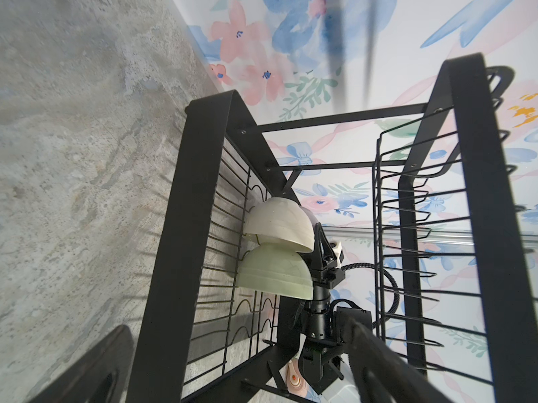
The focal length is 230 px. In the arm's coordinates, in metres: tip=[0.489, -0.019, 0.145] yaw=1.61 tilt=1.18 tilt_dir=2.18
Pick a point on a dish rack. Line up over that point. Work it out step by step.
Dish rack: at (209, 188)
Spot straight below the gripper: (71, 290)
Gap right in the picture ~ 0.065 m
Gap up in the picture ~ 0.069 m
Picture right, in the arm's axes = (cos(yaw), sin(yaw)) = (cos(1.61), sin(1.61)) = (-0.039, 0.999)
Picture up, in the arm's axes = (-sin(yaw), cos(yaw)) = (-0.999, -0.039)
Move = gap right * picture right + gap up * picture up = 0.065 * (-0.039, 0.999) + 0.069 * (-0.999, -0.039) = (-0.071, 0.062) m
Goal = tip + move = (0.489, -0.019) + (-0.071, 0.062) = (0.418, 0.043) m
Distance to move = sqrt((-0.071)**2 + 0.062**2) = 0.094 m
Lined up before the move (within 0.02 m)? 0.094 >= 0.02, so no
